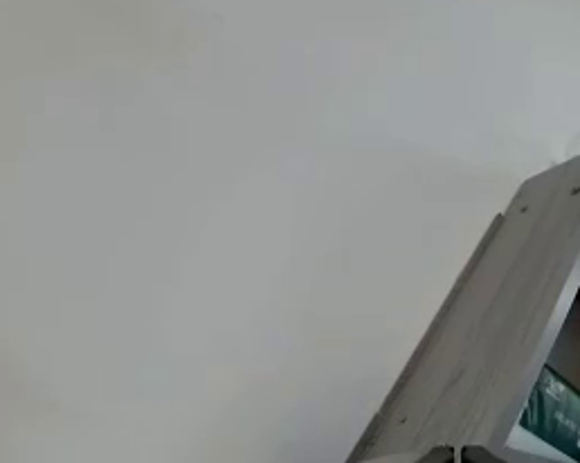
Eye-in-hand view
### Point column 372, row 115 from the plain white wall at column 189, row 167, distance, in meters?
0.162 meters.

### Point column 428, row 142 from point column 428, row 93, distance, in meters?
0.058 meters.

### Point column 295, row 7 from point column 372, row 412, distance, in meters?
0.385 meters.

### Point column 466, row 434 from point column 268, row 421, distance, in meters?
0.162 meters.

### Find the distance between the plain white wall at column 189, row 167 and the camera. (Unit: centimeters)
29.6 centimeters.

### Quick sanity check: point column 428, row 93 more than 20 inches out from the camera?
No.

